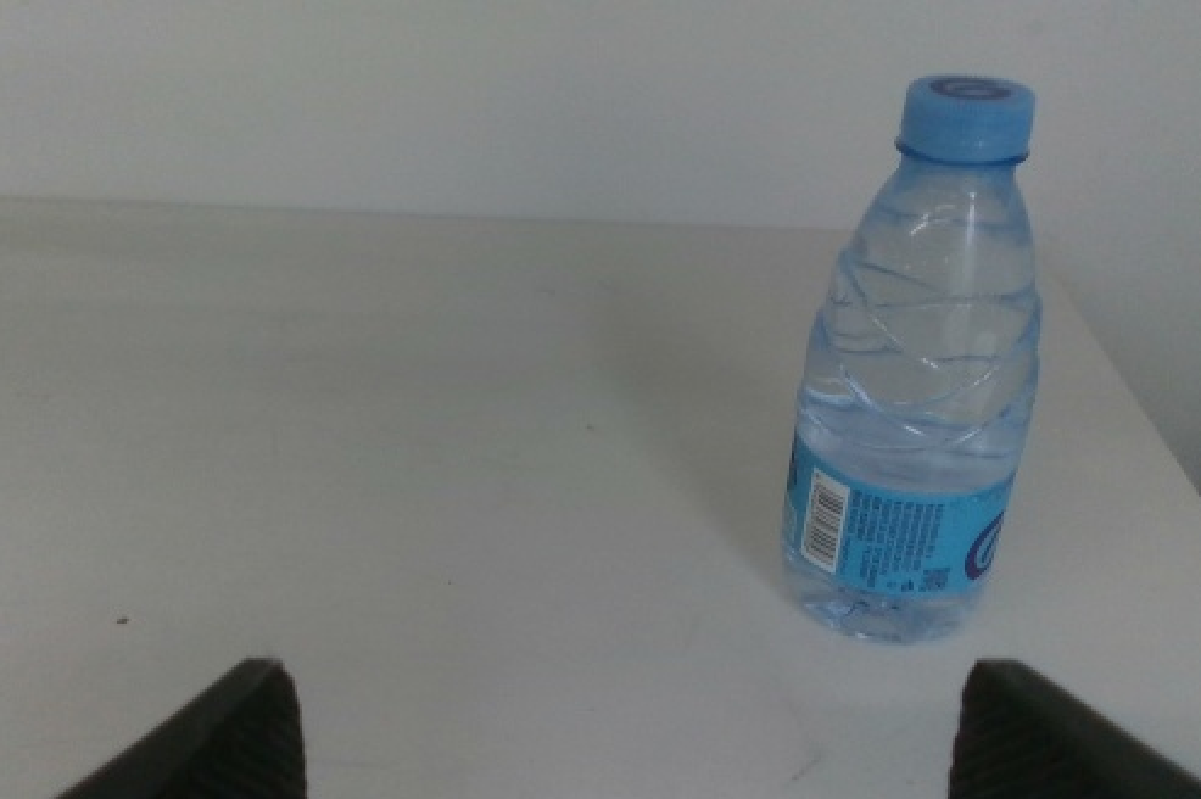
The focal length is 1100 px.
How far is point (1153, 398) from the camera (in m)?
0.67
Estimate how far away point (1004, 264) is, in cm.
28.7
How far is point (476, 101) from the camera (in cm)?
60.0
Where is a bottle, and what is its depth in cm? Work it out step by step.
Pixel: (924, 361)
Opposite edges: (874, 637), (973, 75)
Apparent size = √((973 - 874)² + (637 - 75)²) = 571 px
Actual size ≈ 16.3 cm
Distance = focal length × actual size / apparent size = 1100 × 16.3 / 571 = 31.4 cm
